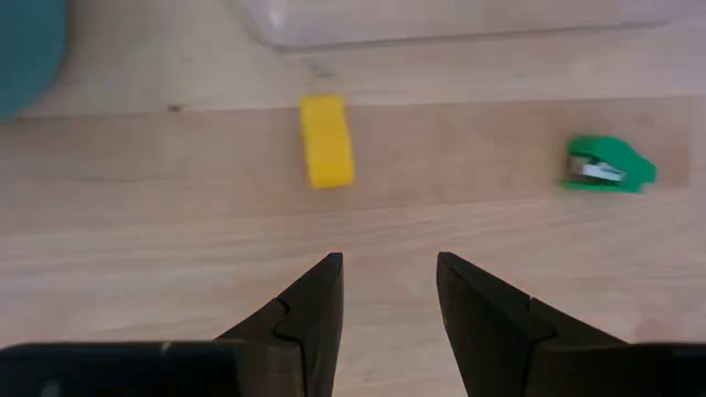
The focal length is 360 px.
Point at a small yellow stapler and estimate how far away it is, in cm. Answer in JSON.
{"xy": [328, 140], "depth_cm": 13.6}
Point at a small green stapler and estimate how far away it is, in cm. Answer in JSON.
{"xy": [607, 165], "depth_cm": 16.9}
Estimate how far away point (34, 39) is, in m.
0.129
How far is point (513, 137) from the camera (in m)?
0.172
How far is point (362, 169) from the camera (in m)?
0.164
